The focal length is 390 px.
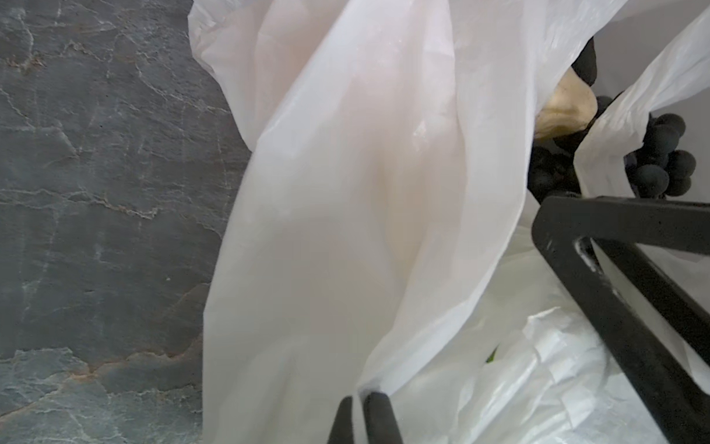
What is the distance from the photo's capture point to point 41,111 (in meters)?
0.175

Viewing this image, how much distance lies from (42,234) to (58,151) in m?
0.035

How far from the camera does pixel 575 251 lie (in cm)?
11.0

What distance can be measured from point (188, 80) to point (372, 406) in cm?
17.6

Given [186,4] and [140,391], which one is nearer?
[140,391]

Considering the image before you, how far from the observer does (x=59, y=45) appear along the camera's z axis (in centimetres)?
18.0

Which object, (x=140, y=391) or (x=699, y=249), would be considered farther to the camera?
(x=140, y=391)

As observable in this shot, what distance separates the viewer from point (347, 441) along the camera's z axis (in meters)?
0.076

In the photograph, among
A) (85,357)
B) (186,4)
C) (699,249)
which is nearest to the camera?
(699,249)

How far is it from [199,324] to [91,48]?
132mm

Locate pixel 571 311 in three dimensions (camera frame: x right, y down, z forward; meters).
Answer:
(0.064, 0.024, 0.115)

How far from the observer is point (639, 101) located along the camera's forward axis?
135 millimetres

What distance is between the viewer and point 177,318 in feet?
0.602

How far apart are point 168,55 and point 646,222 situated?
8.26 inches

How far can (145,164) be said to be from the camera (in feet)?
0.612

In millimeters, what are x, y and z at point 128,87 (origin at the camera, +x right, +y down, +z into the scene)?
(-109, -60, 188)

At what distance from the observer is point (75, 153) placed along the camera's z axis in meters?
0.177

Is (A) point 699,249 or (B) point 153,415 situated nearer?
(A) point 699,249

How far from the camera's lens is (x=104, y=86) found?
0.184 m

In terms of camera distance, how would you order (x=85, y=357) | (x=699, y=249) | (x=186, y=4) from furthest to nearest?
(x=186, y=4) > (x=85, y=357) > (x=699, y=249)

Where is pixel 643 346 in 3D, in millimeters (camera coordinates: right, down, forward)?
(73, 29, 99)

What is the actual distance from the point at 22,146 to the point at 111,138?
0.109ft

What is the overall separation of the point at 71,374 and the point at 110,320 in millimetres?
23
